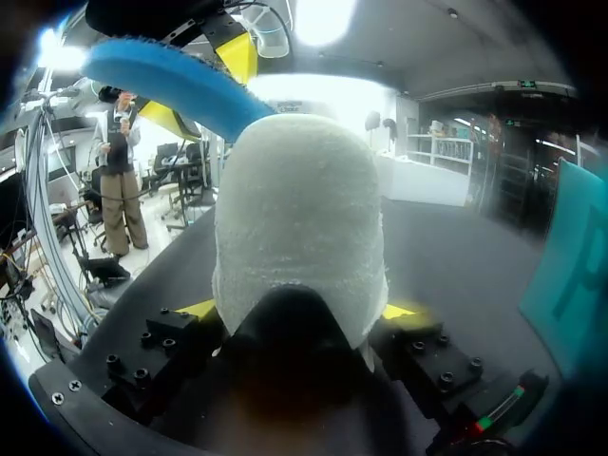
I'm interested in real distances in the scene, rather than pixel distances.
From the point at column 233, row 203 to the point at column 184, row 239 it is 8.4 inches.
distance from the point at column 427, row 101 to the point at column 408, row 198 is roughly 210.6 inches
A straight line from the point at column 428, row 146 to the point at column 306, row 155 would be 194.5 inches long.
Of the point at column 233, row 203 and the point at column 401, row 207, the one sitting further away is the point at column 401, row 207.
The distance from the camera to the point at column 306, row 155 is 2.6 inches.
